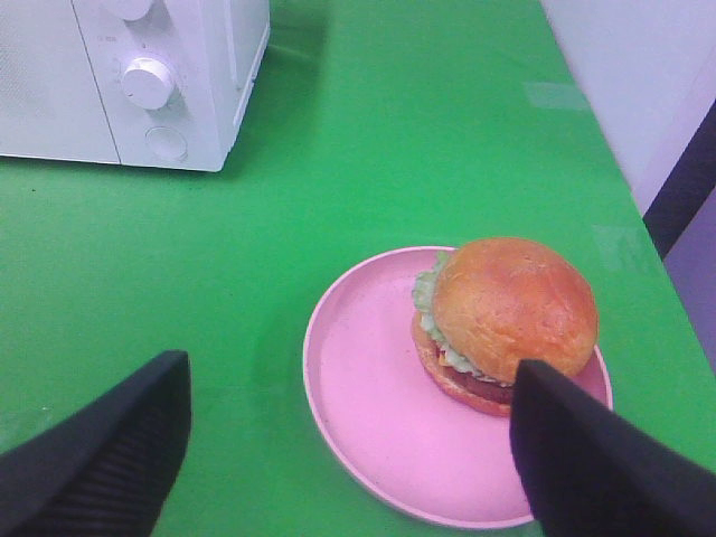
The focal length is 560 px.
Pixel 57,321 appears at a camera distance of 16.2 in.
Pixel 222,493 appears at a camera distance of 13.3 in.
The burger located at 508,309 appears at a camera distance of 12.8 in.
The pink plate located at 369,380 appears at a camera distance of 15.3 in.
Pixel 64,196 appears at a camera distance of 19.5 in.
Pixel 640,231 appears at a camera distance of 20.2 in.
